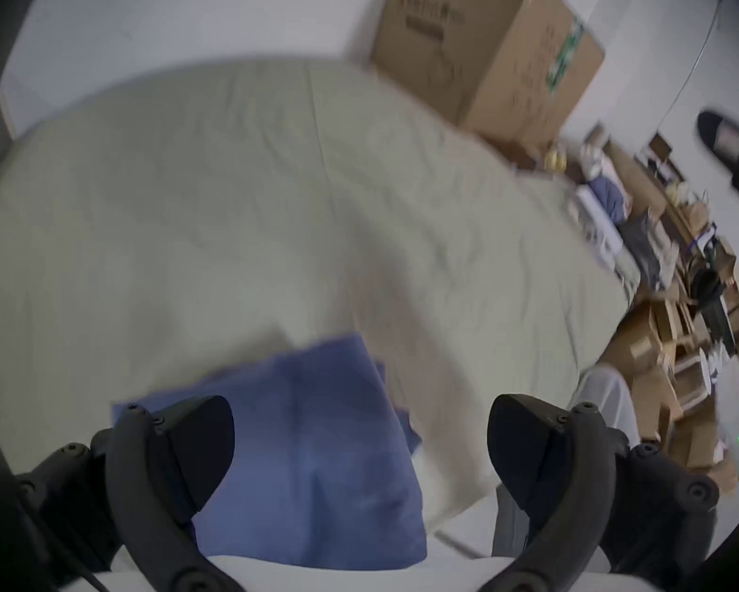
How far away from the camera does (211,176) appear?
28.7 cm

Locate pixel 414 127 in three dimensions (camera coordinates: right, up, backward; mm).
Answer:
(100, 363, -496)

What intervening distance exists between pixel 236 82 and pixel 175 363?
60.0 centimetres

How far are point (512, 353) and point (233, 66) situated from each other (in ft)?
2.91

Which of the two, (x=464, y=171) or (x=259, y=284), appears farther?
(x=464, y=171)

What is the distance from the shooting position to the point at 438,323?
0.953ft

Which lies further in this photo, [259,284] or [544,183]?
[544,183]

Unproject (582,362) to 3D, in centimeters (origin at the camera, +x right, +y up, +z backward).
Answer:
(34.5, -11.6, -33.7)

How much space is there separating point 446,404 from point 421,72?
865 mm

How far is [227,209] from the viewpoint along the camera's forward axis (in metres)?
0.27

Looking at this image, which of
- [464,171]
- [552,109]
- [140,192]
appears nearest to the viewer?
[140,192]

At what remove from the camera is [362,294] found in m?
0.28

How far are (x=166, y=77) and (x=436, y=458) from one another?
3.083 feet

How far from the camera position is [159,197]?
25.1 cm

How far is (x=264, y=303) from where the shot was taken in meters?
0.24

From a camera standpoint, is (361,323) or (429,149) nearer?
(361,323)

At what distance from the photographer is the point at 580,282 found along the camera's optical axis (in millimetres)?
432

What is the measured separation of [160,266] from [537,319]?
1.594ft

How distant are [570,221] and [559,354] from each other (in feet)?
1.37

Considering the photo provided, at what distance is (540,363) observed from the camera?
12.25 inches

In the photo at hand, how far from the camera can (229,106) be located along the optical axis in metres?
0.37

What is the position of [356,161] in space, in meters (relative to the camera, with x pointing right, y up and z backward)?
(-0.019, 0.208, -0.377)

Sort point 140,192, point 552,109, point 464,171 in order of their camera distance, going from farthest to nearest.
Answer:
point 552,109 → point 464,171 → point 140,192
